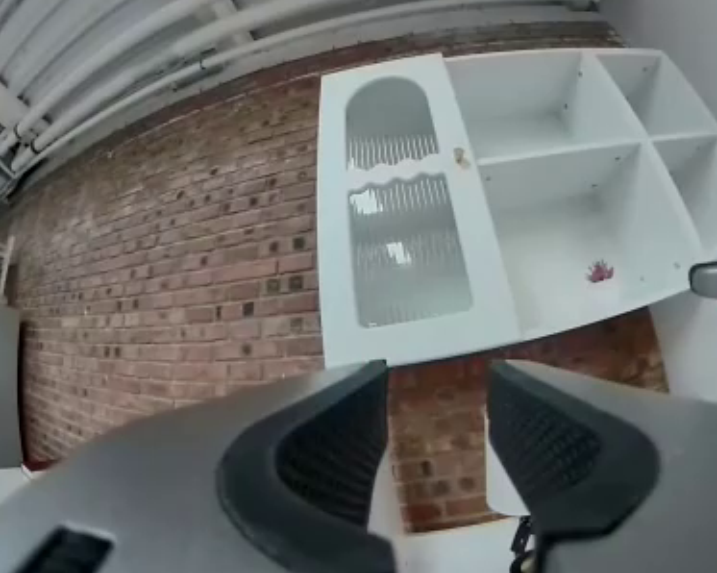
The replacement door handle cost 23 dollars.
**Question:** quick check: the red brick wall seen at (189, 287) or the spot at (185, 125) closer to cam?
**Answer:** The red brick wall seen at (189, 287).

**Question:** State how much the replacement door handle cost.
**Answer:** 23 dollars

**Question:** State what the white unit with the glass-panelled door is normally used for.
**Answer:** It is normally used for storing or displaying household items.

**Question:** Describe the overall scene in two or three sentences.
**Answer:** A white cabinet with a ribbed-glass door and open compartments is mounted against a reddish-brown brick wall, with a small pink-red object in one of its compartments. Pale pipes run along the ceiling above. Two dark gripper fingers are visible in the foreground, below the cabinet.

**Question:** Of the two, the spot at (541, 241) and the spot at (243, 135), which one is farther back?
**Answer:** The spot at (243, 135).

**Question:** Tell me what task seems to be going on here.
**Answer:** The gripper is open and empty near the cabinet, but the exact task isn't clear from this photo.

